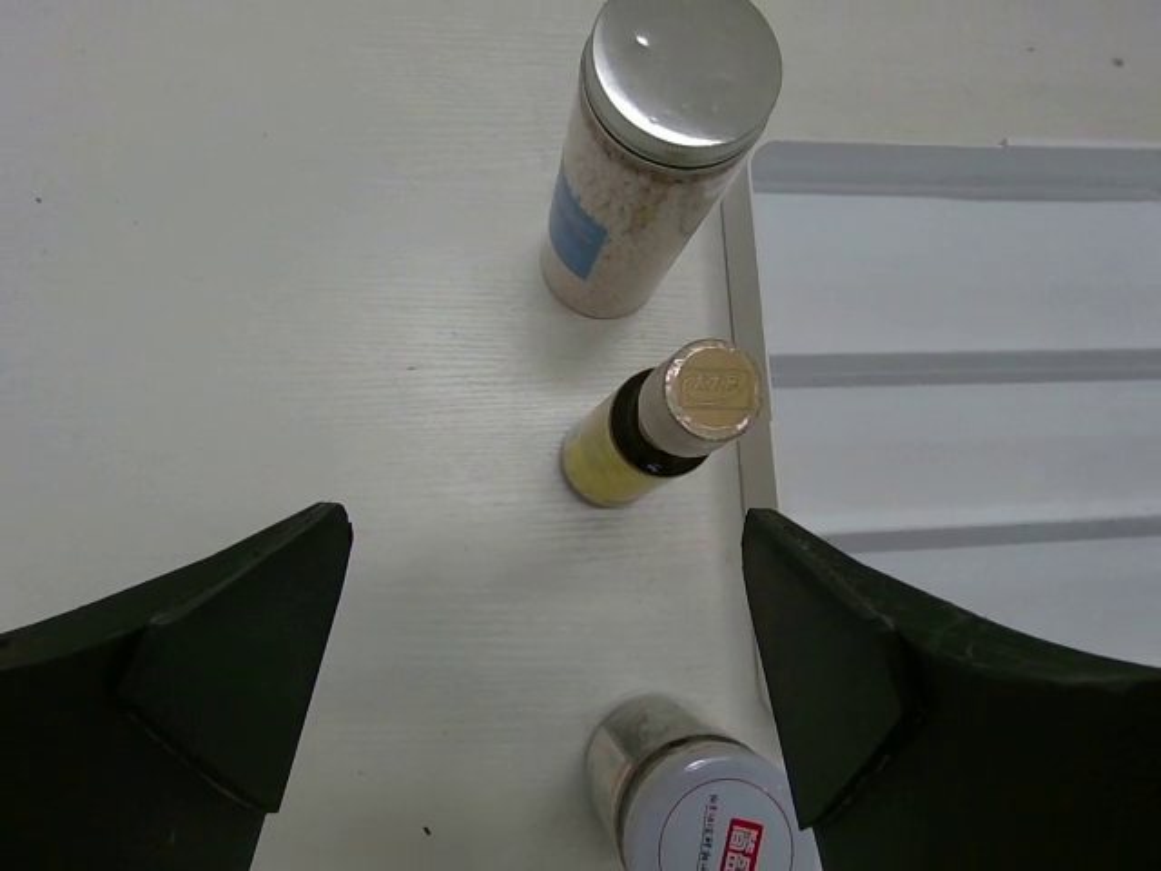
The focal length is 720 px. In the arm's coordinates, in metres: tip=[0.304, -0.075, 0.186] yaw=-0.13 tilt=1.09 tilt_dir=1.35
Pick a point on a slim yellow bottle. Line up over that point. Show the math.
Slim yellow bottle: at (675, 412)
Going straight down, the gripper lands at: (494, 553)
Error right in the image ~ 0.036 m
Error up in the image ~ 0.030 m
Image right, in the arm's axes = (cos(yaw), sin(yaw)) = (cos(-0.13), sin(-0.13)) = (0.992, -0.130)
Image up, in the arm's axes = (-sin(yaw), cos(yaw)) = (0.130, 0.992)
Move = error right * image right + error up * image up = 0.036 * (0.992, -0.130) + 0.030 * (0.130, 0.992) = (0.040, 0.025) m
New position = tip + move = (0.304, -0.075) + (0.040, 0.025) = (0.344, -0.050) m
Distance to move = sqrt(0.040**2 + 0.025**2) = 0.047 m
Lined up to begin with (within 0.02 m)? 0.047 >= 0.02, so no
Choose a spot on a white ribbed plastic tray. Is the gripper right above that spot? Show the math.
White ribbed plastic tray: at (949, 307)
Going straight down, the gripper lands at: (494, 553)
Error right in the image ~ 0.228 m
Error up in the image ~ 0.126 m
Image right, in the arm's axes = (cos(yaw), sin(yaw)) = (cos(-0.13), sin(-0.13)) = (0.992, -0.130)
Image up, in the arm's axes = (-sin(yaw), cos(yaw)) = (0.130, 0.992)
Move = error right * image right + error up * image up = 0.228 * (0.992, -0.130) + 0.126 * (0.130, 0.992) = (0.243, 0.095) m
New position = tip + move = (0.304, -0.075) + (0.243, 0.095) = (0.547, 0.020) m
Distance to move = sqrt(0.243**2 + 0.095**2) = 0.261 m
Lined up (within 0.02 m)? 0.261 >= 0.02, so no
